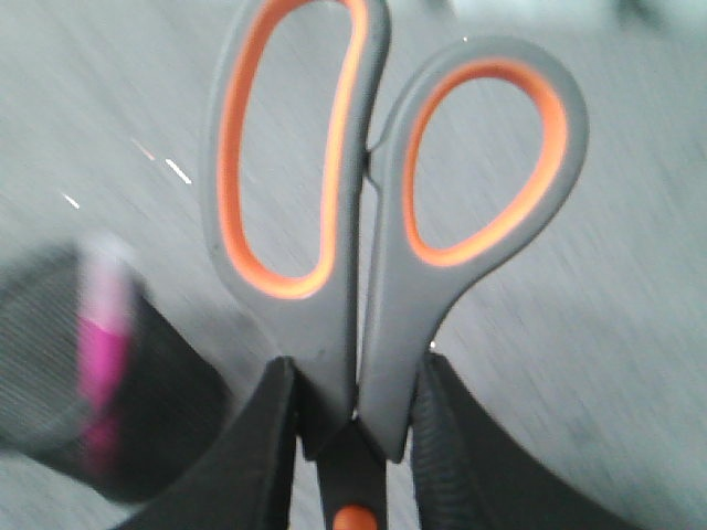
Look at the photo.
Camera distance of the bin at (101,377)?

21.8 centimetres

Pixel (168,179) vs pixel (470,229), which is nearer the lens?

Pixel (470,229)

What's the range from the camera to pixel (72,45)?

54.7 centimetres

